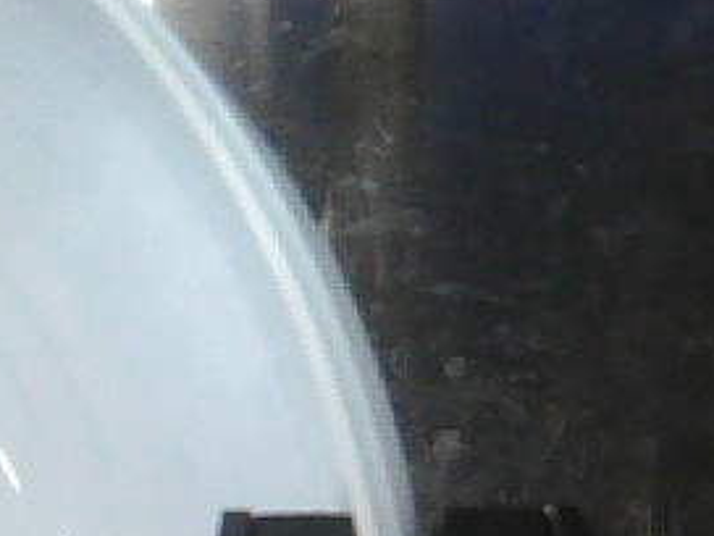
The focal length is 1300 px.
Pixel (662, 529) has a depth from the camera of 0.311 m.
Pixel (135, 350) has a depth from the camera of 0.143 m.
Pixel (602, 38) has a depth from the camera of 0.401 m.
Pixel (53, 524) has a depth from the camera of 0.150 m.
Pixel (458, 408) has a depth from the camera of 0.340 m.
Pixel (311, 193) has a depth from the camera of 0.392 m.
